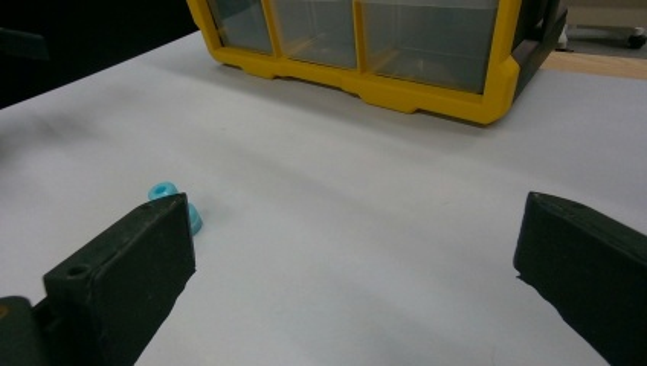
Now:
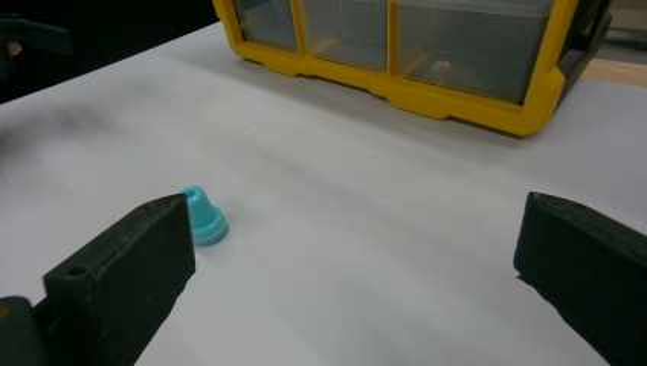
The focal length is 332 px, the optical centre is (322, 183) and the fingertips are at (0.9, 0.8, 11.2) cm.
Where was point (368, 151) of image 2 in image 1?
[340, 146]
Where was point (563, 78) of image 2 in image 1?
[518, 66]
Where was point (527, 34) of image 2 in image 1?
[483, 26]
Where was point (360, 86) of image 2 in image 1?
[334, 84]
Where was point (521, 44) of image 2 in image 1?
[479, 37]
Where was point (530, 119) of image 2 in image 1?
[490, 107]
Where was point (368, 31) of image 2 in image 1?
[343, 32]
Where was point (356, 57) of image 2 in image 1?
[329, 57]
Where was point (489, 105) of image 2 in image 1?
[453, 97]
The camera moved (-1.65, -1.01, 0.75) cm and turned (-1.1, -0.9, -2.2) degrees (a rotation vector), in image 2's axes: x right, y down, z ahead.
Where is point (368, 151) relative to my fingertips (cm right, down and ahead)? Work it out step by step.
Match in image 1: (340, 146)
Lens distortion: small
With the camera's turn undone = (340, 146) rotated by (1.1, 0.9, 2.2) degrees = (347, 140)
Disparity in x = 347 - 368 = -21 px
Pixels from centre = 347 - 322 = 25 px
Depth = (focal length * move right - pixels from centre * move ahead) / disparity = (332 * (-1.65) - 25 * 0.75) / (-21) = (-547.8 - 18.75) / (-21) = -566.55 / (-21) = 27.0 cm
Right of the camera = (x - centre x) * depth / focal length = (368 - 322) * 27.0 / 332 = 3.7 cm
Down from the camera = (y - centre y) * depth / focal length = (151 - 183) * 27.0 / 332 = -2.6 cm
Offset = (right, down, depth) - fingertips = (3.7, -2.6, 27.0) - (0.9, 0.8, 11.2) = (2.8, -3.4, 15.8) cm
Between the fingers? no
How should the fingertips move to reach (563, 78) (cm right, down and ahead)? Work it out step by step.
Match in image 1: (518, 66)
Lens distortion: small
With the camera's turn undone = (518, 66) rotated by (1.1, 0.9, 2.2) degrees = (531, 65)
Disparity in x = 531 - 563 = -32 px
Pixels from centre = 531 - 322 = 209 px
Depth = (focal length * move right - pixels from centre * move ahead) / disparity = (332 * (-1.65) - 209 * 0.75) / (-32) = (-547.8 - 156.75) / (-32) = -704.55 / (-32) = 22.0 cm
Right of the camera: about 16.2 cm
Down from the camera: about -7.1 cm
Offset = (right, down, depth) - fingertips = (16.2, -7.1, 22.0) - (0.9, 0.8, 11.2) = (15.3, -7.9, 10.8) cm
Between the fingers? no
